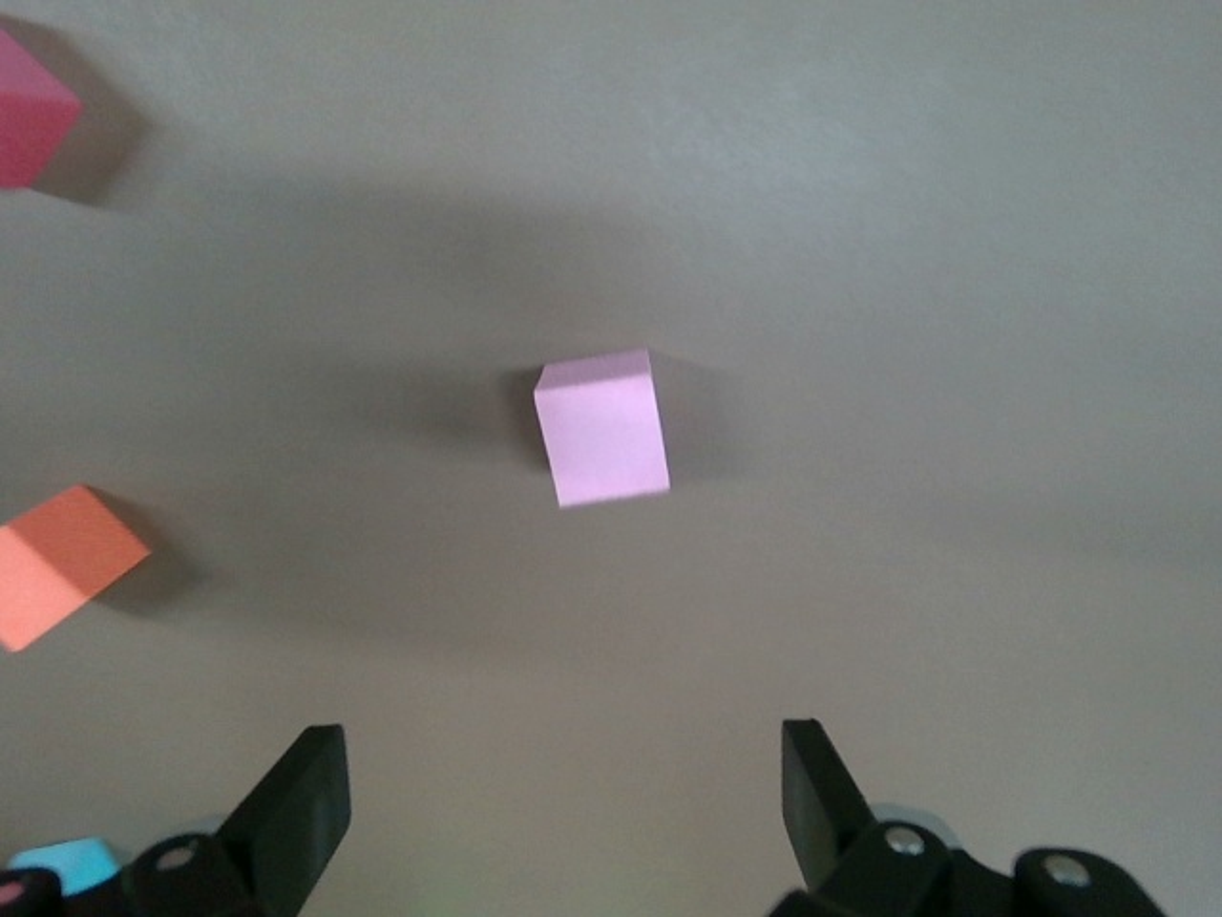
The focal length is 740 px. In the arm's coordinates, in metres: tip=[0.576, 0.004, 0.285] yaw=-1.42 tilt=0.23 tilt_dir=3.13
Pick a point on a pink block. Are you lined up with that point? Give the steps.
Pink block: pixel (596, 402)
Where the gripper would land: (606, 430)
Offset right in the image ≈ -0.004 m
Offset up in the image ≈ 0.015 m
Image right, in the arm's axes = (cos(yaw), sin(yaw)) = (cos(-1.42), sin(-1.42)) = (0.150, -0.989)
Image up, in the arm's axes = (-sin(yaw), cos(yaw)) = (0.989, 0.150)
Move = offset right × image right + offset up × image up = -0.004 × (0.150, -0.989) + 0.015 × (0.989, 0.150) = (0.014, 0.006) m
New position = tip + move = (0.576, 0.004) + (0.014, 0.006) = (0.590, 0.010) m
Distance to move = √(0.014² + 0.006²) = 0.015 m
Lined up (within 0.02 m)? 0.015 < 0.02, so yes
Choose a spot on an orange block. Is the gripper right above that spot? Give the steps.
Orange block: pixel (65, 549)
Where the gripper would land: (606, 430)
Offset right in the image ≈ -0.316 m
Offset up in the image ≈ -0.077 m
Image right, in the arm's axes = (cos(yaw), sin(yaw)) = (cos(-1.42), sin(-1.42)) = (0.150, -0.989)
Image up, in the arm's axes = (-sin(yaw), cos(yaw)) = (0.989, 0.150)
Move = offset right × image right + offset up × image up = -0.316 × (0.150, -0.989) + (-0.077) × (0.989, 0.150) = (-0.124, 0.301) m
New position = tip + move = (0.576, 0.004) + (-0.124, 0.301) = (0.452, 0.305) m
Distance to move = √((-0.124)² + 0.301²) = 0.326 m
Lined up (within 0.02 m)? 0.326 ≥ 0.02, so no
